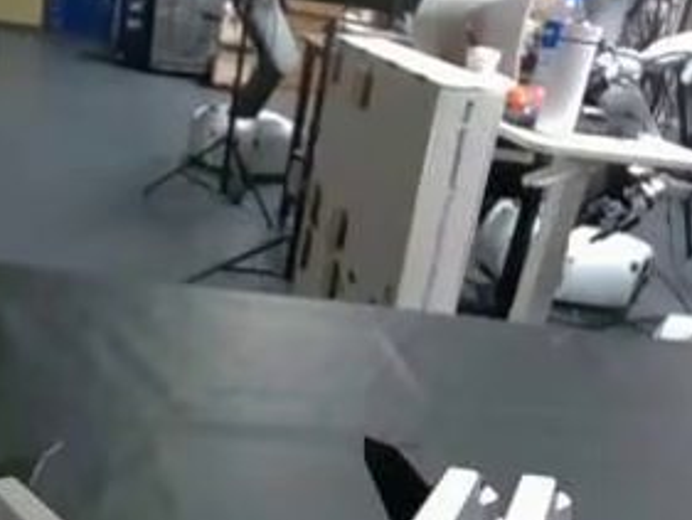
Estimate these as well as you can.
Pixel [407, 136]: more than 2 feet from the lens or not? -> yes
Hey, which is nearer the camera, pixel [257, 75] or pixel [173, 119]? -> pixel [257, 75]
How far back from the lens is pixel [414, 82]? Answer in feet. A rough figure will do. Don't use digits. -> five feet
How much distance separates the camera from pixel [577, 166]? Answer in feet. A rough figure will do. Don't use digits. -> five feet
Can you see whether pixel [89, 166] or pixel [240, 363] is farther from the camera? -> pixel [89, 166]
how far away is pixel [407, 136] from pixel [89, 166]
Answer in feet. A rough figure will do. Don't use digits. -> eight feet
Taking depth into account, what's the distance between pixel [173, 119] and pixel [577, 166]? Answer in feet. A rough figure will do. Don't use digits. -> twelve feet
